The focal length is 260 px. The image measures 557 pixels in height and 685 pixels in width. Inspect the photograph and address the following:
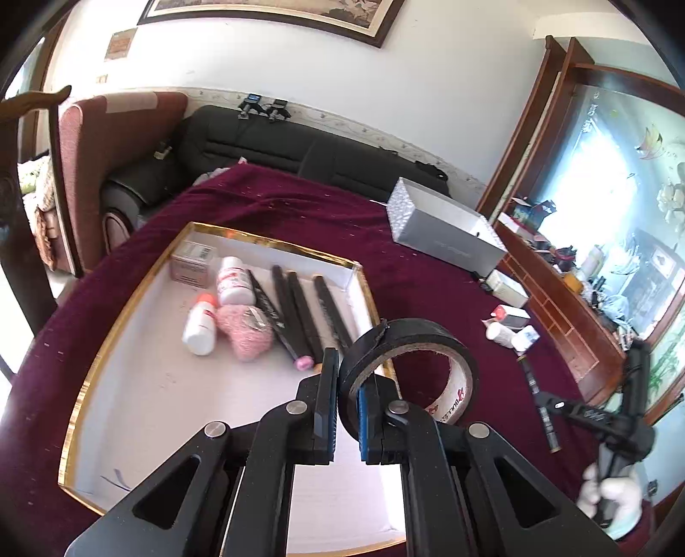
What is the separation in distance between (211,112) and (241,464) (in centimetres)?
170.1

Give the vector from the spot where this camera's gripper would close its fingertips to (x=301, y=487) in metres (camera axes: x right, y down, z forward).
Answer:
(-0.029, 0.102, 0.013)

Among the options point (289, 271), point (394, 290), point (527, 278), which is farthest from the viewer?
point (527, 278)

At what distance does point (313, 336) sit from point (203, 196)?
34.3cm

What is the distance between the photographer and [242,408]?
0.17 meters

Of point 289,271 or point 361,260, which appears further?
point 361,260

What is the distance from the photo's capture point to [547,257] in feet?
3.35

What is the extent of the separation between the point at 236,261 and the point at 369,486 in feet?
0.80

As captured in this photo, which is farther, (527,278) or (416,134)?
(416,134)

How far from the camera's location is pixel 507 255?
124.5 centimetres

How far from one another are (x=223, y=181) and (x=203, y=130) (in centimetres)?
108.0

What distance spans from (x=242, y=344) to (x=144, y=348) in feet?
0.29

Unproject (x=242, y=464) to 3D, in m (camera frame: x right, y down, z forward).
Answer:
(-0.029, 0.051, 0.060)

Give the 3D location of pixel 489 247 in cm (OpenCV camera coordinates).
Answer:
(34.3, -10.0, 54.1)

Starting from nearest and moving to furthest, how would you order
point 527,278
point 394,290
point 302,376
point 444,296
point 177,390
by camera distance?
point 177,390 → point 302,376 → point 394,290 → point 444,296 → point 527,278

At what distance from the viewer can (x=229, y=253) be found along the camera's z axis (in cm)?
30.0

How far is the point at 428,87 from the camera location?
1.27 m

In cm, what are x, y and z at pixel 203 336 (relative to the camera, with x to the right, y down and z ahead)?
(-11.1, 3.6, 18.5)

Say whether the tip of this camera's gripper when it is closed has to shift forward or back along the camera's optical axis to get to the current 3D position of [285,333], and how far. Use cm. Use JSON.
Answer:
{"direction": "forward", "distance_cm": 10.2}

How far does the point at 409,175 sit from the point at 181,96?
5.171 ft

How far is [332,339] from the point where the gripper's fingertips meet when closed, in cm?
14.1

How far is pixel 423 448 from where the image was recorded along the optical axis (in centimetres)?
5.6

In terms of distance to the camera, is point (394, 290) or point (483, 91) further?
point (483, 91)

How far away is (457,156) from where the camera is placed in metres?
1.58

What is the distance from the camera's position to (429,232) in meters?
0.53

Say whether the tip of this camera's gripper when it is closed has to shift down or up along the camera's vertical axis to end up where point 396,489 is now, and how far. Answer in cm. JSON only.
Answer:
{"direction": "down", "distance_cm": 11.9}

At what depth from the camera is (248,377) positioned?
0.20m
